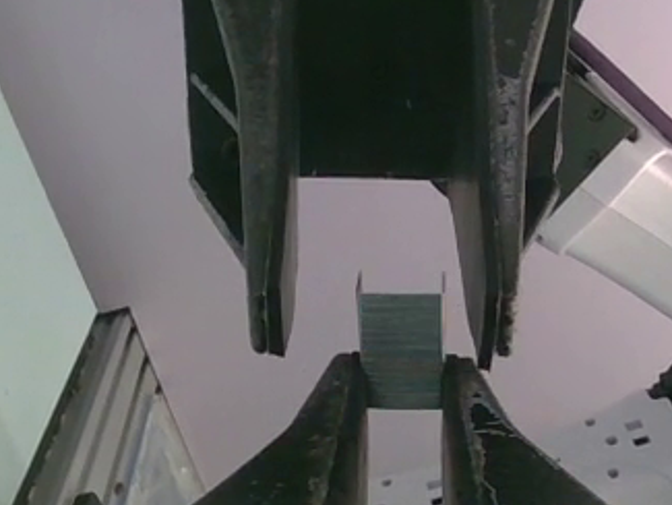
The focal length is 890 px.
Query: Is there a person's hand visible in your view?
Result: No, there is no hand in view.
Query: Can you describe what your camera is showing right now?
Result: Two dark, worn gripper jaws reach in from the top and two more dark fingers from the bottom hold a small grey ridged block that looks like a stick of staples, with a pale surface and metal framing behind.
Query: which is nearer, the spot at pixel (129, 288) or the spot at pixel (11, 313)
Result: the spot at pixel (11, 313)
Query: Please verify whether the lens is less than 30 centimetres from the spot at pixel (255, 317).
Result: yes
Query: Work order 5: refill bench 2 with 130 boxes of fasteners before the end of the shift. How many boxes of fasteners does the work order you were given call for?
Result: 130 boxes
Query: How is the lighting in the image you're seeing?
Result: The lighting is fairly dim, with the dark jaws standing out against a pale pinkish-grey background.
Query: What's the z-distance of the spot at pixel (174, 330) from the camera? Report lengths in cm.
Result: 75.8 centimetres
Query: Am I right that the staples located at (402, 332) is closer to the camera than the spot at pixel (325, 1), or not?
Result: yes
